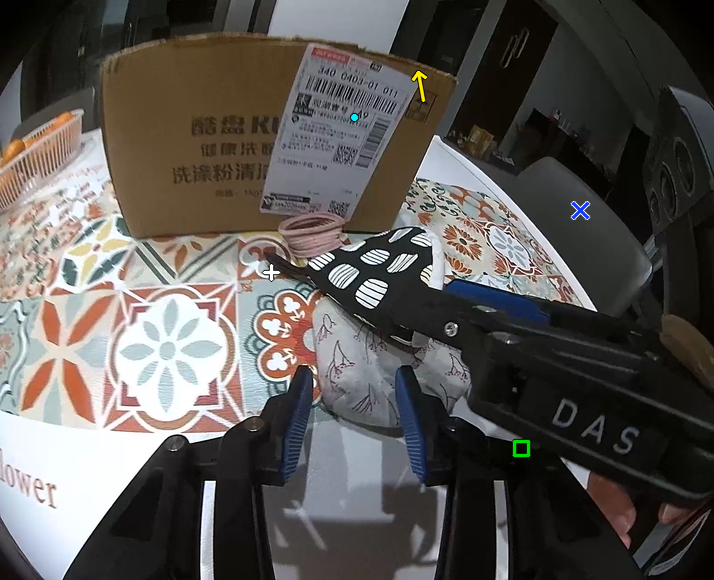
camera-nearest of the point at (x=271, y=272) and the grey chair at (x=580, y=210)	The point at (x=271, y=272).
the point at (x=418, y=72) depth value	12 cm.
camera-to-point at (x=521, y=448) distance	7 cm.
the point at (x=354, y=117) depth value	14 cm.
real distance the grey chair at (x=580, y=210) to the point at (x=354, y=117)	50 cm.
